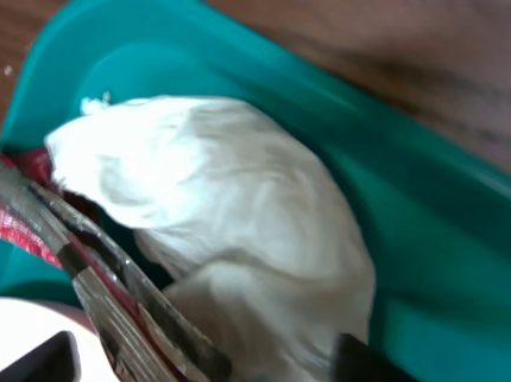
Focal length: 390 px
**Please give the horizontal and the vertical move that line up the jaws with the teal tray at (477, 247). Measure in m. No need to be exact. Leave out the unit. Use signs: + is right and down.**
[0.07, -0.02]

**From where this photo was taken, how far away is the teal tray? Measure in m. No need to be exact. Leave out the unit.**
0.10

